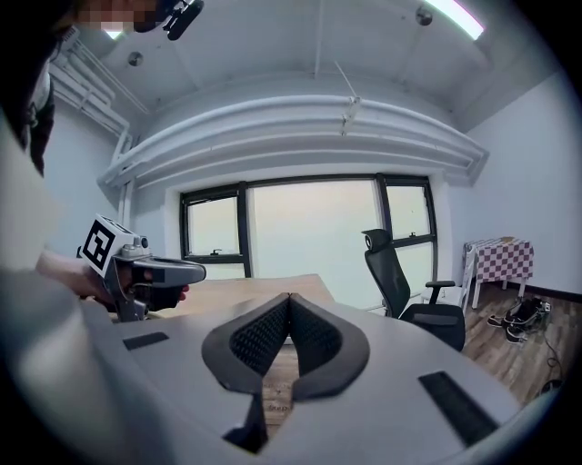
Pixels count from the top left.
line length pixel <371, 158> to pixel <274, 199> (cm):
111.5
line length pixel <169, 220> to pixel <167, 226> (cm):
7.7
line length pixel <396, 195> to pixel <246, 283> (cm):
196.1
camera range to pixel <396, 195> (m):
1.496
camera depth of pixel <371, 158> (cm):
120.1
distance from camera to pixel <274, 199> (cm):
147.6
